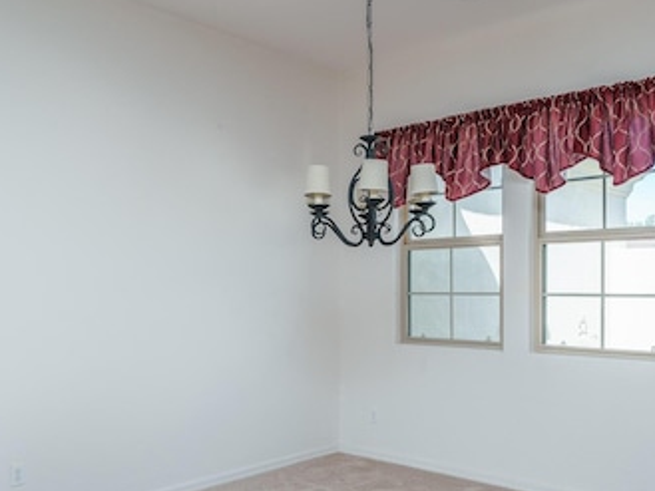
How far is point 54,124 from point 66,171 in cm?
26

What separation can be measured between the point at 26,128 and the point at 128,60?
0.79m

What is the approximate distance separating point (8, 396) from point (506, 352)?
2.96m

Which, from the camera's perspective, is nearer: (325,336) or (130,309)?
(130,309)

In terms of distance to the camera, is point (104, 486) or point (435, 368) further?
point (435, 368)

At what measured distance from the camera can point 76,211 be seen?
385cm

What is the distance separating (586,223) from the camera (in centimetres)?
414

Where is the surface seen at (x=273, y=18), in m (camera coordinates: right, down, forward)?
(-0.34, -1.44, 4.41)

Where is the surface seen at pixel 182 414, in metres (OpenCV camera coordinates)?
(-0.92, 1.08, 4.27)

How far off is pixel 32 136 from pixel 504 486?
3521mm

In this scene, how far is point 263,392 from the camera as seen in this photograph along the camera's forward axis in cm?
478

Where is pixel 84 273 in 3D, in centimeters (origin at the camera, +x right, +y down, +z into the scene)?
(-137, 16, 386)

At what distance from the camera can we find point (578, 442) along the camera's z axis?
3999 mm

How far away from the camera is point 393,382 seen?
500cm

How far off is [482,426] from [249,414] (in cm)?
160

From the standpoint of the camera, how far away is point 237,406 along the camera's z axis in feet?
15.1

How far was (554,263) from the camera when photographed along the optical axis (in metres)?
4.27

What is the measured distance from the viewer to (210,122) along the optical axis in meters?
4.56

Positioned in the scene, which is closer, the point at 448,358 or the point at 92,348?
the point at 92,348

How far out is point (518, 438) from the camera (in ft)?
14.0

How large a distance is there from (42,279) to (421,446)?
9.11 ft
